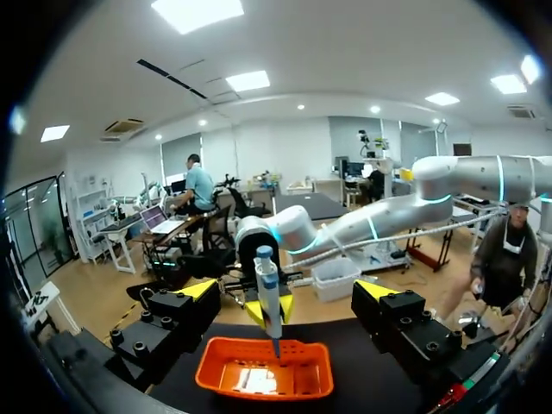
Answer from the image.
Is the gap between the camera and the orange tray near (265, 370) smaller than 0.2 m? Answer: No
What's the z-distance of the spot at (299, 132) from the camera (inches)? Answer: It's roughly 178.5 in from the lens.
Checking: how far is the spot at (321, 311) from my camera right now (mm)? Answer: Depth: 1433 mm.
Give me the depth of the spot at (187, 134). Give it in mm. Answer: Somewhere near 4511 mm.
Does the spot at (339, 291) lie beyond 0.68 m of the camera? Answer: Yes
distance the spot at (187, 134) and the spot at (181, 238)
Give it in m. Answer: approx 3.880 m
